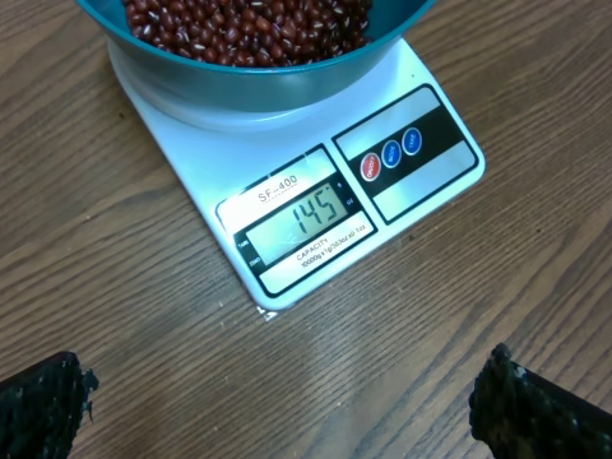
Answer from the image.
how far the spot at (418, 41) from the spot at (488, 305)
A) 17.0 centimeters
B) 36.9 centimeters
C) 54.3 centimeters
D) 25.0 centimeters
A
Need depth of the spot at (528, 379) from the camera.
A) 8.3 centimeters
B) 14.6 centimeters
A
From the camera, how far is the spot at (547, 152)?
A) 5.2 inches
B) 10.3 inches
B
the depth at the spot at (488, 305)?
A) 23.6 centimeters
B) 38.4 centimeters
A
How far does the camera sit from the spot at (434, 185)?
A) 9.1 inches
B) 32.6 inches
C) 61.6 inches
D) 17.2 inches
A
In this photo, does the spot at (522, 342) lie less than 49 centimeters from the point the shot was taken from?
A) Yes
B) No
A
